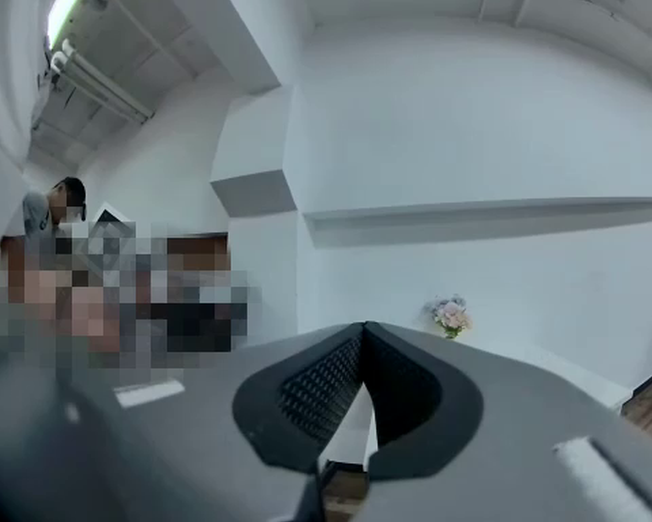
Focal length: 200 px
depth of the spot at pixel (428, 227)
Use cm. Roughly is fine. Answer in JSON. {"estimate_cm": 92}
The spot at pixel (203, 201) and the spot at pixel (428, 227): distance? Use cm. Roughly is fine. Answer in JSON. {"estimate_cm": 137}
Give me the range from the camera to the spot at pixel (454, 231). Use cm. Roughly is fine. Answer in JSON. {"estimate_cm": 87}
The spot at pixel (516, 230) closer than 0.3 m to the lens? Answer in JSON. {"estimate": false}
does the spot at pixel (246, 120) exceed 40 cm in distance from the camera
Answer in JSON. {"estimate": true}
